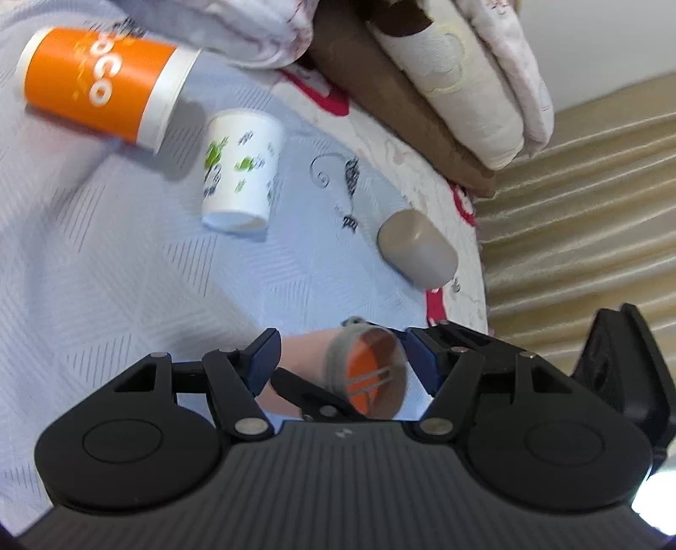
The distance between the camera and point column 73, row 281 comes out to 14.4 centimetres.
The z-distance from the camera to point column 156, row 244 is 19.8 centimetres.
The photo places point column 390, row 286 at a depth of 40.8 centimetres.
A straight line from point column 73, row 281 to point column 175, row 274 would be 7.8 centimetres long.
